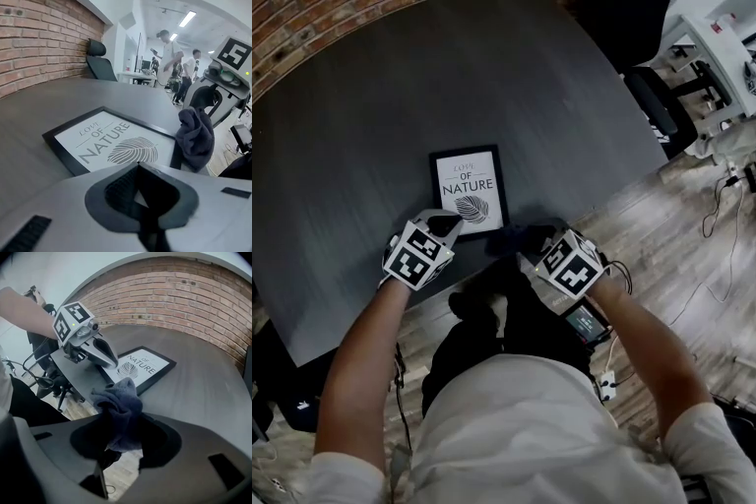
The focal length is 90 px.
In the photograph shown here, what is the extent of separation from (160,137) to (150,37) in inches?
199.90

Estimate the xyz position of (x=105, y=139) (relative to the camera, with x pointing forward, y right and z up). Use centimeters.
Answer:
(15.3, -3.4, -2.3)

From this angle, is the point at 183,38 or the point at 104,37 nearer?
the point at 104,37

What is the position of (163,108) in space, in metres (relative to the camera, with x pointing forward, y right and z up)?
(0.297, 0.128, 0.058)

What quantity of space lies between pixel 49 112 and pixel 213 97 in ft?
1.297

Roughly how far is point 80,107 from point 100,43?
103.4 centimetres

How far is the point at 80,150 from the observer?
0.422 feet

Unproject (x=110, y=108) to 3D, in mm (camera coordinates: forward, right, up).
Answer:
(261, -44, 49)

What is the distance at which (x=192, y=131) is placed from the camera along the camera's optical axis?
0.123m

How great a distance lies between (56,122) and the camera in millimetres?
183

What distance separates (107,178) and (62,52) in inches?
35.74

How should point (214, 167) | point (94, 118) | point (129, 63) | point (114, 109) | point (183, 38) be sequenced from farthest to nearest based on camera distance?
point (183, 38) → point (129, 63) → point (214, 167) → point (114, 109) → point (94, 118)

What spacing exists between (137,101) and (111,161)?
0.257 meters

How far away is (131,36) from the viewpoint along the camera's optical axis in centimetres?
146.6

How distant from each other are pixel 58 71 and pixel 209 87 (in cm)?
89.5

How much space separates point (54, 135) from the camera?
0.144m

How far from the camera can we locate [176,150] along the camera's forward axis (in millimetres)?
145

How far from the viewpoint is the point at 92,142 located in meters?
0.144

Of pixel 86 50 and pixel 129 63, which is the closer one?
pixel 86 50

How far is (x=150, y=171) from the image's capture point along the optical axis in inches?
3.32

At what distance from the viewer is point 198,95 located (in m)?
0.161

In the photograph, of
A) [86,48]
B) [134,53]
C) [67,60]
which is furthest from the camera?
[134,53]

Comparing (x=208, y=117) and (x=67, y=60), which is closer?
(x=208, y=117)
